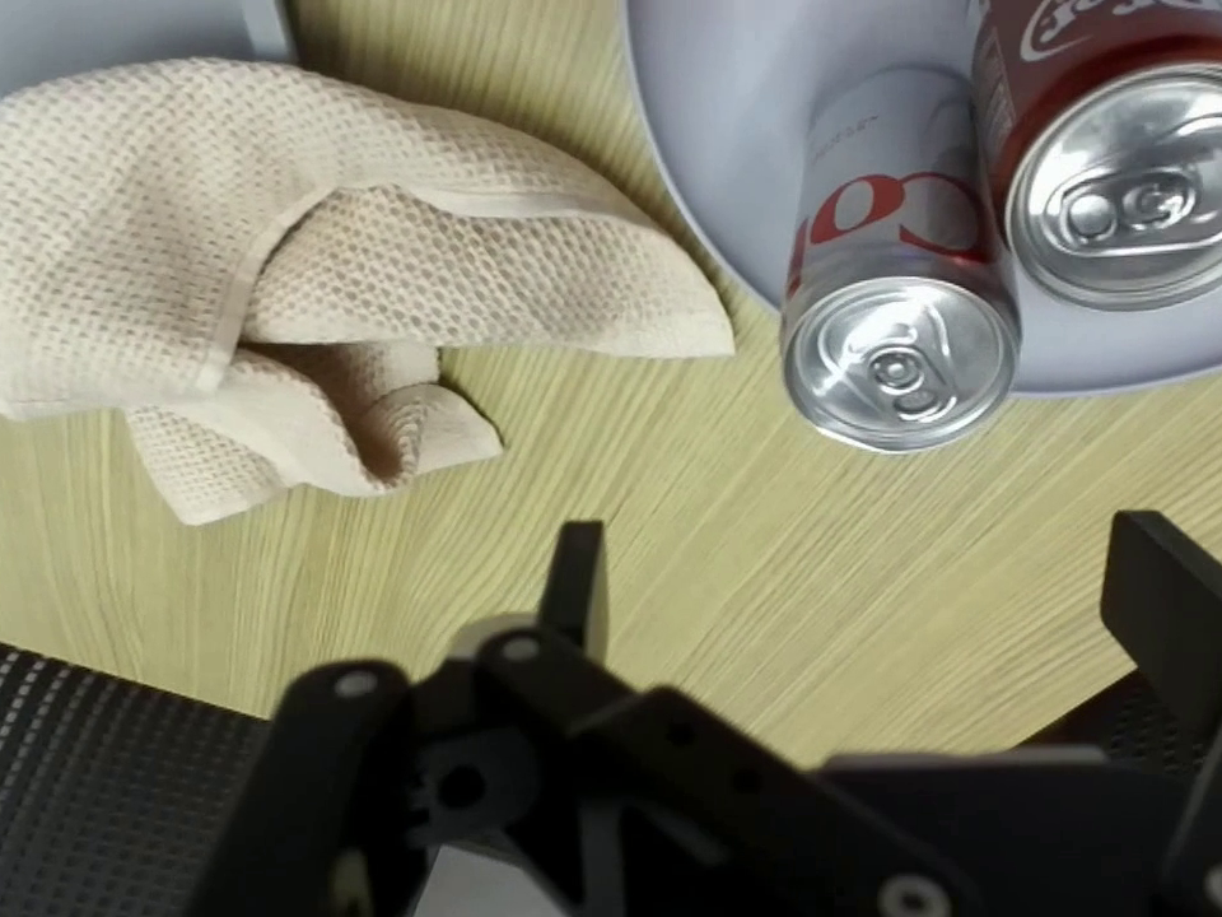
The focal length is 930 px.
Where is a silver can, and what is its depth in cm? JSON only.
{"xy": [900, 269], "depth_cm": 20.1}
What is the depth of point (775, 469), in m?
0.404
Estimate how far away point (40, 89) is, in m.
0.267
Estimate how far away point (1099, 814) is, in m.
0.086
